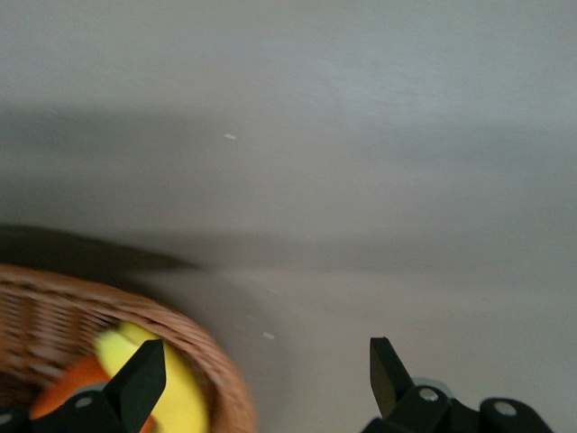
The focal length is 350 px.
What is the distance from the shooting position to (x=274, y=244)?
0.940 ft

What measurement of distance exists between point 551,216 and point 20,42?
0.434m

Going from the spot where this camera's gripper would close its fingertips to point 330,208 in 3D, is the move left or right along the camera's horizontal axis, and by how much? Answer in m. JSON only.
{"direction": "right", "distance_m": 0.043}

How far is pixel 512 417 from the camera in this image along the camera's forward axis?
0.091 metres

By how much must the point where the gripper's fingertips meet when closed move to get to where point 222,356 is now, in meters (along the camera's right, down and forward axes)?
(-0.036, 0.036, 0.076)

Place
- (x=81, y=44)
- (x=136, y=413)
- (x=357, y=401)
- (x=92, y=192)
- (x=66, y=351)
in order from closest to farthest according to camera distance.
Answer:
(x=136, y=413) → (x=81, y=44) → (x=92, y=192) → (x=66, y=351) → (x=357, y=401)

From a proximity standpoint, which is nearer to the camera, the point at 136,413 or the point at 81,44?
the point at 136,413

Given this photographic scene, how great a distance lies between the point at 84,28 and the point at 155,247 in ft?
0.517

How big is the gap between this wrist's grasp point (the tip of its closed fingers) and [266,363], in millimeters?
174

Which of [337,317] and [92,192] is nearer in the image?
[92,192]

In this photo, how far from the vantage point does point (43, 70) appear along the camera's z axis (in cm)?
23.0

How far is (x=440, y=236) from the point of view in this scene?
0.304m

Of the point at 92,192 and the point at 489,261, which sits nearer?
the point at 92,192

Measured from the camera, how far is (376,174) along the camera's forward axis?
0.918 feet

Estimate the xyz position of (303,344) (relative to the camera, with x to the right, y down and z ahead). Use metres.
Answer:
(0.012, 0.116, 0.319)

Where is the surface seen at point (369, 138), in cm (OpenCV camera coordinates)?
(6.1, -6.2, 27.0)

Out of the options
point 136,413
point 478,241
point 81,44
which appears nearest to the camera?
point 136,413

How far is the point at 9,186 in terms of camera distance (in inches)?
9.76

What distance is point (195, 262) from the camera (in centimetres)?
28.2

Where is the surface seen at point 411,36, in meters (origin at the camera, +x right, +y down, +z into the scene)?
(0.088, -0.132, 0.252)

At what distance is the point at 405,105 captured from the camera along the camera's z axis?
26.7 cm

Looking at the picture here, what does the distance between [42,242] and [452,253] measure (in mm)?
336

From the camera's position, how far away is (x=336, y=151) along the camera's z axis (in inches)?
10.64

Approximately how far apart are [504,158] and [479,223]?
2.29 inches

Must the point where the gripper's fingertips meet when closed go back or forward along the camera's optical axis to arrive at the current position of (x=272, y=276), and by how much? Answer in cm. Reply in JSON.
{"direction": "forward", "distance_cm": 13.1}

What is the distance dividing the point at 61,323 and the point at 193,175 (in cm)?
15.8

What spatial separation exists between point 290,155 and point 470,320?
23.8cm
